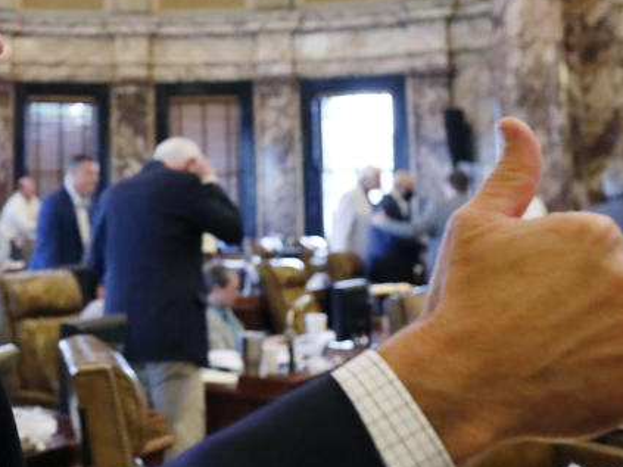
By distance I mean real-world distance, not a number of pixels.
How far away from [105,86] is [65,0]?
138 centimetres

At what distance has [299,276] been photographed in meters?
6.02

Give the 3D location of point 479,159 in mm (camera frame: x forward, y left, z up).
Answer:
(11673, -2286, 992)

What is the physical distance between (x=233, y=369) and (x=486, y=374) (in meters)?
3.95

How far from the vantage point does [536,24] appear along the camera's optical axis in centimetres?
986

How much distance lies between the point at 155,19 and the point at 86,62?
47.6 inches

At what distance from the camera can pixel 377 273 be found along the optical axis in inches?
309

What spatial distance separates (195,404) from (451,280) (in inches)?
139

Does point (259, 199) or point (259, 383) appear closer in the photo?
point (259, 383)

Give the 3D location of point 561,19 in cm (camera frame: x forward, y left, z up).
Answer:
(1004, -290, 246)

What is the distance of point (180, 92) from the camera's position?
42.1 ft

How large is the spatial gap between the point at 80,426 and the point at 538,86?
29.3ft

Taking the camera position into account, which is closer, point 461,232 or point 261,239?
point 461,232

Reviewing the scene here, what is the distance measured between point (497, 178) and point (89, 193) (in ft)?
20.2

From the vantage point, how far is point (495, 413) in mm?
638

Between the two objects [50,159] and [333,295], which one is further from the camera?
[50,159]

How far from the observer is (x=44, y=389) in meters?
4.30

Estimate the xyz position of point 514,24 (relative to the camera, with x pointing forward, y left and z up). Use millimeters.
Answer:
(9953, -2336, 2393)

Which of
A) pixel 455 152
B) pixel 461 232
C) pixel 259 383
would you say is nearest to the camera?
pixel 461 232

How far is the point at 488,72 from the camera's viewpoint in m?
11.9

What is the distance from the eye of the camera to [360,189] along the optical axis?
871cm

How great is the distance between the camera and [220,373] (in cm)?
437

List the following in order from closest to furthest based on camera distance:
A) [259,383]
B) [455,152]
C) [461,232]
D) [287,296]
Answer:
[461,232], [259,383], [287,296], [455,152]
